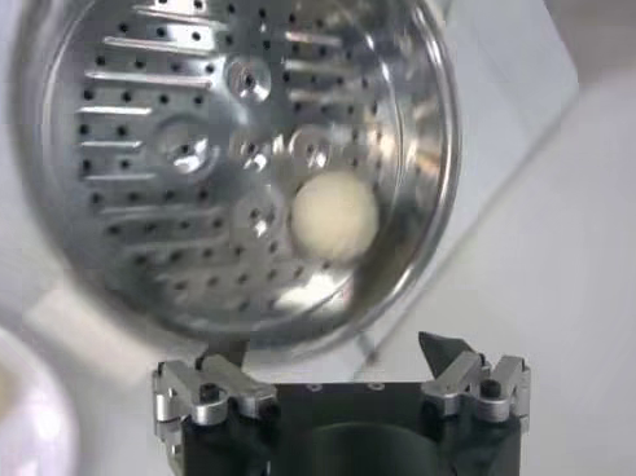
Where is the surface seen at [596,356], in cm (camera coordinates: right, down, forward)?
(27.1, 11.5, 41.0)

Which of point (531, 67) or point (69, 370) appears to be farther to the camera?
point (531, 67)

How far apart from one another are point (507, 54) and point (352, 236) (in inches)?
17.95

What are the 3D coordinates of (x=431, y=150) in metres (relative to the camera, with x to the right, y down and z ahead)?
(0.091, -0.069, 0.341)

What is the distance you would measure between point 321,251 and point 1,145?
307 mm

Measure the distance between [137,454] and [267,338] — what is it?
262mm

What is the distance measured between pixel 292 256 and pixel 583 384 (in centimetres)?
30.2

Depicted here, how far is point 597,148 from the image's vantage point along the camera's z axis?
63.2cm

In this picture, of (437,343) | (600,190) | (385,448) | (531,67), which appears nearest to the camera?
(385,448)

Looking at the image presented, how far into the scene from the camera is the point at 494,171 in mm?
631

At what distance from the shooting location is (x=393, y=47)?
1.061 feet

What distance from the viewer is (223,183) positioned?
32.2cm

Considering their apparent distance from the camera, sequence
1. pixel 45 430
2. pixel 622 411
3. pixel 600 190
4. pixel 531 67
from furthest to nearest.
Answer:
pixel 531 67 → pixel 600 190 → pixel 45 430 → pixel 622 411

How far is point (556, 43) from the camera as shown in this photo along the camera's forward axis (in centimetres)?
65.5

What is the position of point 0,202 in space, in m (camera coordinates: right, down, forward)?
(-0.291, -0.032, 0.386)

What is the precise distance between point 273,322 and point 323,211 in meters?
0.097

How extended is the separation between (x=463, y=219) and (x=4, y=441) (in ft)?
1.965

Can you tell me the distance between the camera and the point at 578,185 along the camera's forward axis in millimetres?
599

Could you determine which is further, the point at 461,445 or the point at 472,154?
the point at 472,154

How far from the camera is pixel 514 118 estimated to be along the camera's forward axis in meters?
0.636

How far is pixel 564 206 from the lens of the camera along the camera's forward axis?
58.6cm

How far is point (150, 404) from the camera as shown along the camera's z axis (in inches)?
18.00

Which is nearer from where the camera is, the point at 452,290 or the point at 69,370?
the point at 69,370
